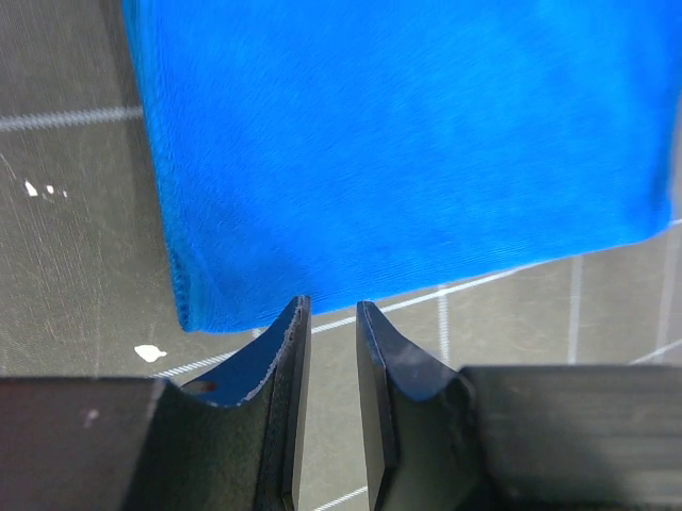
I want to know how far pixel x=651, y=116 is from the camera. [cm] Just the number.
25.0
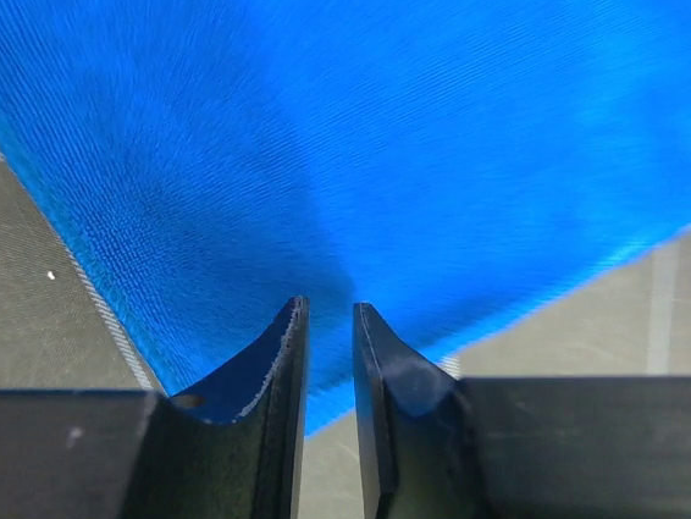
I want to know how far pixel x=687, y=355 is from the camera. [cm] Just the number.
24.2
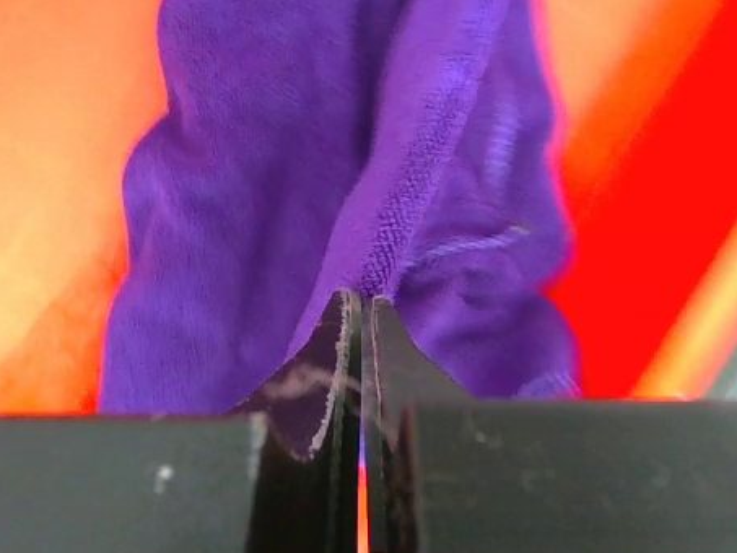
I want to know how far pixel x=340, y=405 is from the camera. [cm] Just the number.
8.9
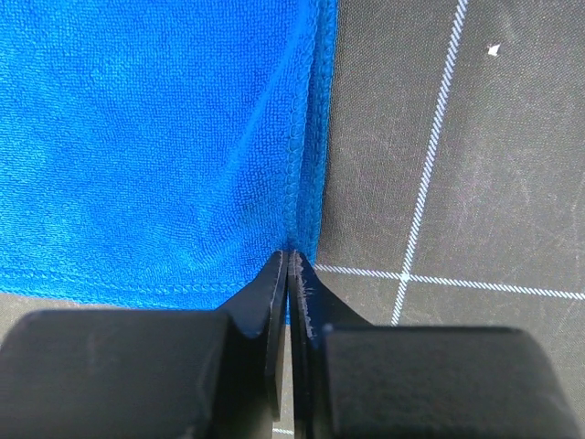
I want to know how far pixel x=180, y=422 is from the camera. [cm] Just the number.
3.5
